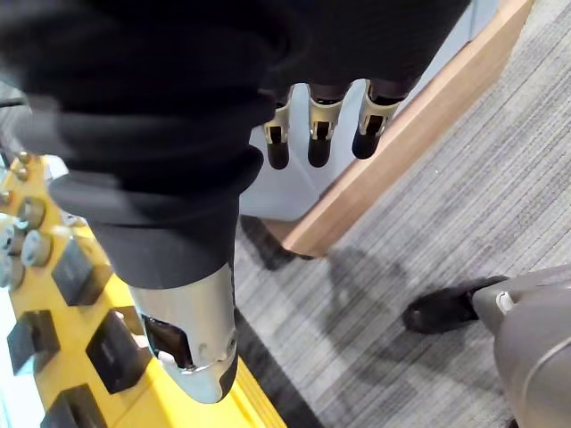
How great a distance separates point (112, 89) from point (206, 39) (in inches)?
0.61

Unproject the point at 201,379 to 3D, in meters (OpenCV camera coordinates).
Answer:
(-0.021, 0.043, 0.075)

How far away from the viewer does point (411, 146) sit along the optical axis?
1.613 feet

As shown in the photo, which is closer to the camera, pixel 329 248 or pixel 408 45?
pixel 408 45

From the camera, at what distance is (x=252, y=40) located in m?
0.04

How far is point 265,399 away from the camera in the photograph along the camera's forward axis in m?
0.45

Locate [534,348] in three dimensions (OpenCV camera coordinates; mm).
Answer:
(157, 76, 164)

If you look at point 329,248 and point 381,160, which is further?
point 329,248

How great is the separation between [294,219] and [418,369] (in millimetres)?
381

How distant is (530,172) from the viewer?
0.49 m

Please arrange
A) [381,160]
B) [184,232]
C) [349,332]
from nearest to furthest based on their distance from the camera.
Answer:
[184,232] < [381,160] < [349,332]

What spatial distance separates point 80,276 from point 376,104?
62.7 centimetres

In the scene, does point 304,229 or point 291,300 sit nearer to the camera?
point 304,229

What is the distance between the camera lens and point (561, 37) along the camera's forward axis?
19.71 inches

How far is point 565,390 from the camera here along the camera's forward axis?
13.4 cm

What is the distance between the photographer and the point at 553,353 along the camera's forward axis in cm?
14.7

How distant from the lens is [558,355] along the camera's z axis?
0.14 metres

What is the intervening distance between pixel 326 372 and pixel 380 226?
0.33 metres

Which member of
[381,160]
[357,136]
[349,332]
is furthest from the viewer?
[349,332]

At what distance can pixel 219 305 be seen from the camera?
0.07 m

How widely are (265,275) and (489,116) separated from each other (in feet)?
1.92

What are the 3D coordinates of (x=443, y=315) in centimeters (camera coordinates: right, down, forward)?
(30.3, 16.7, 49.5)

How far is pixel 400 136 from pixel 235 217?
426 millimetres
